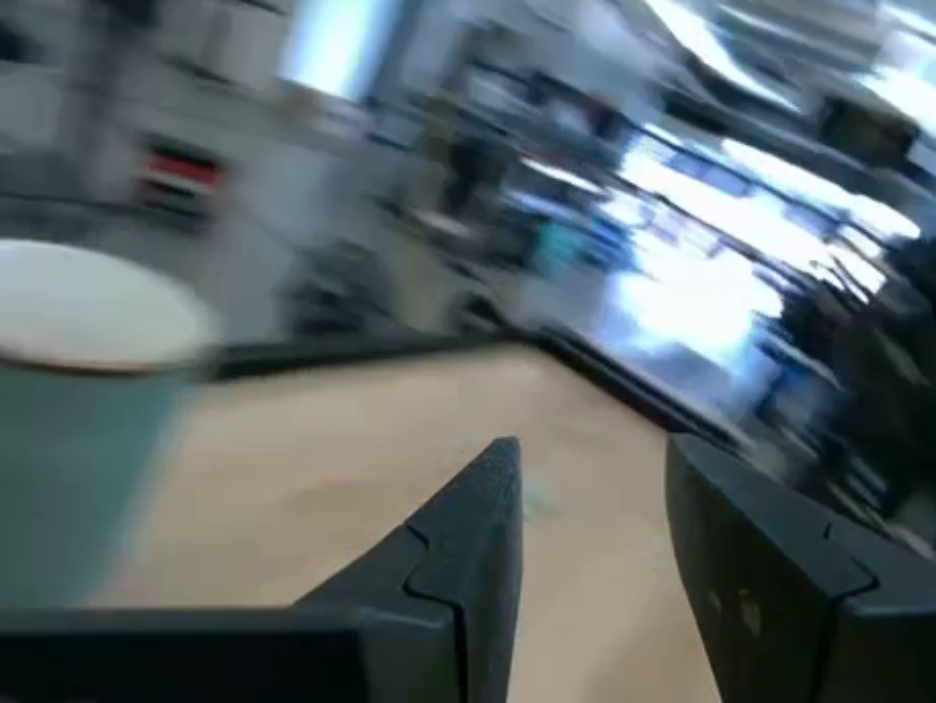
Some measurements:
Input: How far is the fingertip position from the blue cup at <33, 417>? Tell me briefly.
Output: About 19.6 centimeters.
